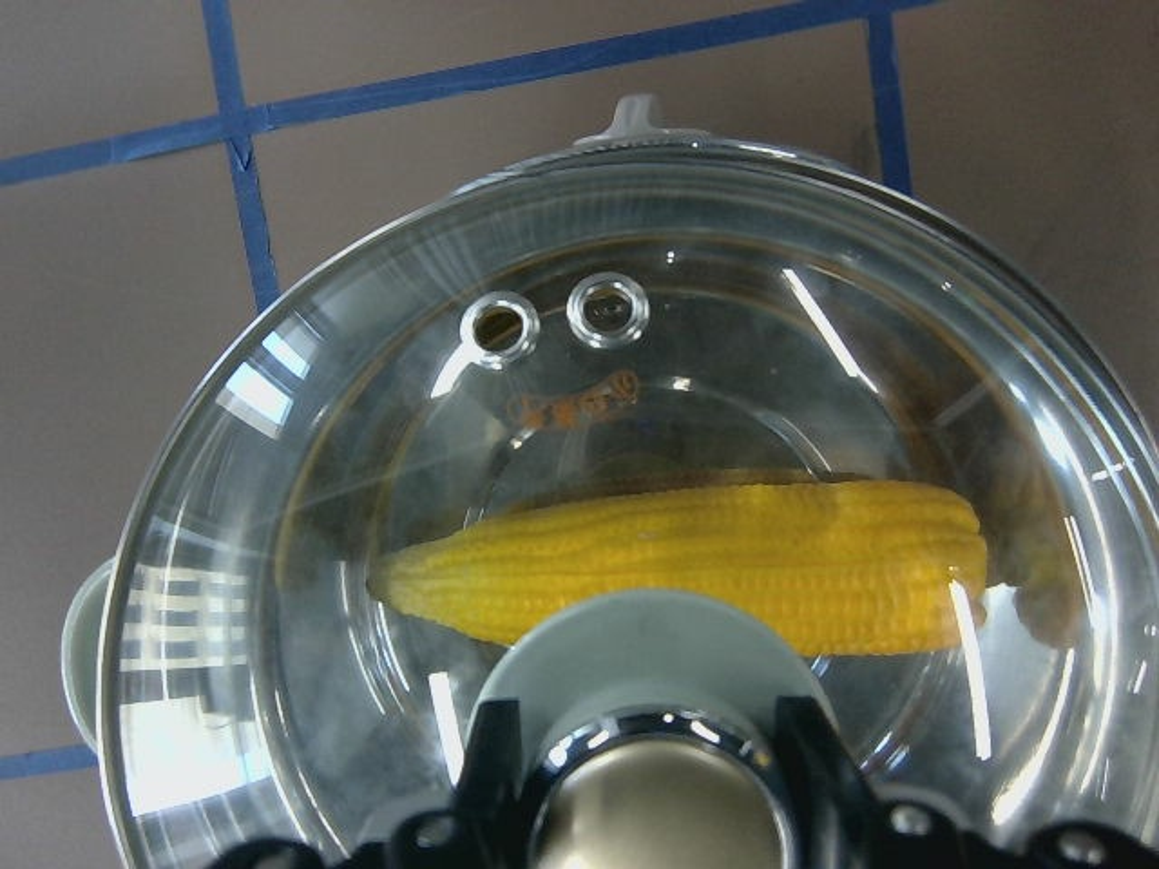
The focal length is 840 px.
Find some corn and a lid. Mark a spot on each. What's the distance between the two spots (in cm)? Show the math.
Corn: pixel (846, 569), depth ≈ 22.6 cm
Lid: pixel (690, 312), depth ≈ 22.9 cm
Gap in the image plane ≈ 8.1 cm
Depth gap = 22.9 - 22.6 = 0.3 cm
Straight-line distance = √(gap in the image plane² + depth gap²) = √(8.1² + 0.3²) = 8.1 cm
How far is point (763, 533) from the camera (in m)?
0.232
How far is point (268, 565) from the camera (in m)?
0.213
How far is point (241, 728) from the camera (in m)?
0.210
